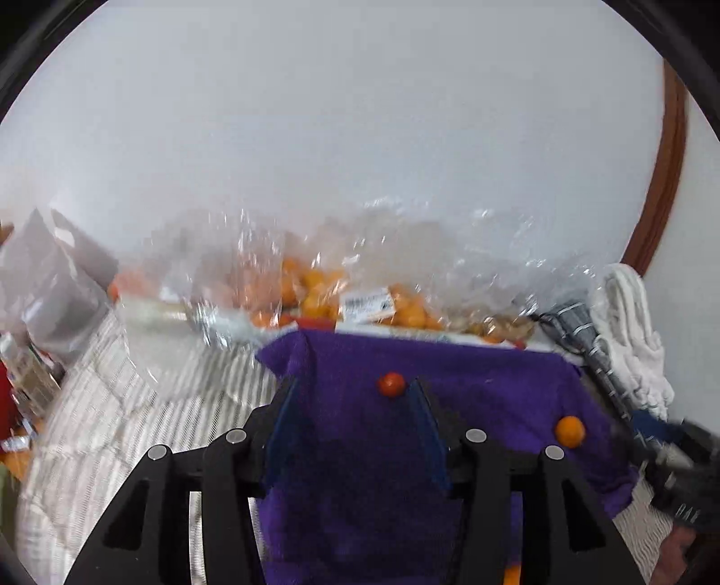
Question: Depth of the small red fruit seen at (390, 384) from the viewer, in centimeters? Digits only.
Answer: 23

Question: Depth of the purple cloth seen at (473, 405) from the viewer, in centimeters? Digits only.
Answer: 24

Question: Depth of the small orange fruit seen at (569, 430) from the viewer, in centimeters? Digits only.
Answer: 20

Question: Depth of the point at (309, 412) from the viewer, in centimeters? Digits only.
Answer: 19

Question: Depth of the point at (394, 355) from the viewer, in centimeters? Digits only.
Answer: 25

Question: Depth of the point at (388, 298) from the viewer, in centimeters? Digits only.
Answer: 31

